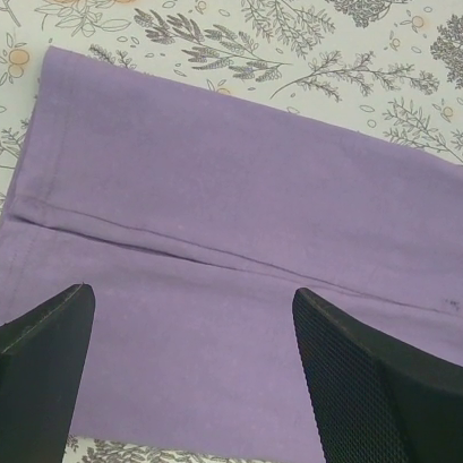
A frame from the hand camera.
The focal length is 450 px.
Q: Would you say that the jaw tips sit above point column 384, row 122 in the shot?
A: no
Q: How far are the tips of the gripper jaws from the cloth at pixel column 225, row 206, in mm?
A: 156 millimetres
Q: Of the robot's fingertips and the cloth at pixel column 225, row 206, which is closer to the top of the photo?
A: the cloth at pixel column 225, row 206
